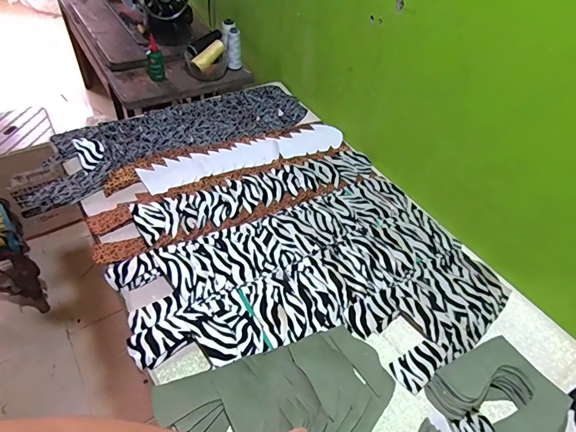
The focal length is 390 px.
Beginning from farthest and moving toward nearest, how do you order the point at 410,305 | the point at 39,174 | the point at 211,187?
the point at 39,174
the point at 211,187
the point at 410,305

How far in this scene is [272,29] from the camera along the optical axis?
3.786 feet

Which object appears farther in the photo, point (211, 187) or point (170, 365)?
point (211, 187)

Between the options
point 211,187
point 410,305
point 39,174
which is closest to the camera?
point 410,305

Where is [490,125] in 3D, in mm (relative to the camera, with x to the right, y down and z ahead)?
(343, -153, 666)

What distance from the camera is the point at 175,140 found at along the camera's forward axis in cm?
93.8

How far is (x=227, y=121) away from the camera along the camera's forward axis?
0.998 metres

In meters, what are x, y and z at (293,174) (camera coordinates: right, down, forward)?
(0.012, -0.094, 0.882)

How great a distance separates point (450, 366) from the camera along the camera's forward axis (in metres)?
0.594

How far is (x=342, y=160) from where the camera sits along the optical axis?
0.936m

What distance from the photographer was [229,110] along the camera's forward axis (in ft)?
3.383

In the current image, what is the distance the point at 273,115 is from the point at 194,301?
58.9cm

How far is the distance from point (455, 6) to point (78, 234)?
1.671m

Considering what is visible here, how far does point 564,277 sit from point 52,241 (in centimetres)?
178.2

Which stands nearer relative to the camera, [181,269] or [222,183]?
[181,269]

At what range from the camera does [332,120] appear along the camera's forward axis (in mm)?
1028

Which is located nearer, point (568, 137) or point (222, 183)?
point (568, 137)

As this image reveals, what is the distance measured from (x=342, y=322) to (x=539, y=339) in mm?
331

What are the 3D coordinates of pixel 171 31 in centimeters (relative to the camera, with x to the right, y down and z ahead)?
(-36.2, -57.5, 122.5)

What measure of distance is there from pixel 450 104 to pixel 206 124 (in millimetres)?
568

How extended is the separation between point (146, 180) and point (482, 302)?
2.275 feet

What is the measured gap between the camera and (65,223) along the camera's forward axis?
1.682 m

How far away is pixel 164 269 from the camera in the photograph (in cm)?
67.9
